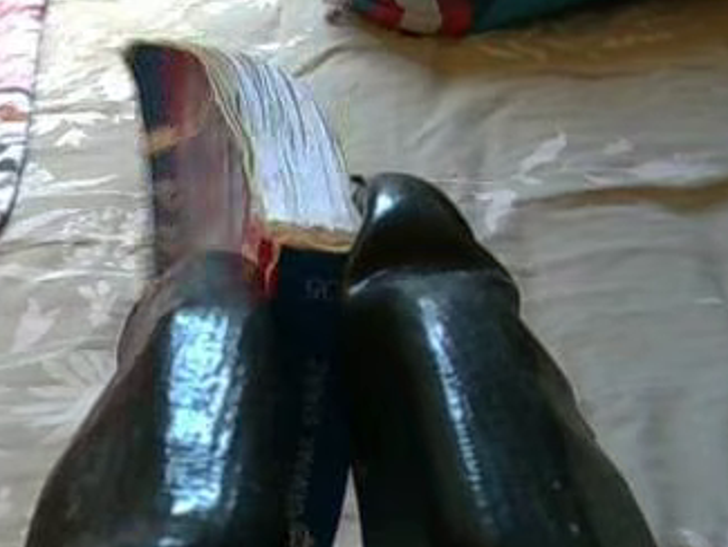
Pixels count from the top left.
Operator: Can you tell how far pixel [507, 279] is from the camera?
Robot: approximately 83 millimetres
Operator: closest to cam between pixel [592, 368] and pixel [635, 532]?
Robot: pixel [635, 532]
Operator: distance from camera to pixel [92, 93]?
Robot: approximately 838 millimetres
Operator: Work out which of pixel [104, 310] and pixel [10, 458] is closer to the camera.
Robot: pixel [10, 458]
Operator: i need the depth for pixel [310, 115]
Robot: approximately 110 millimetres
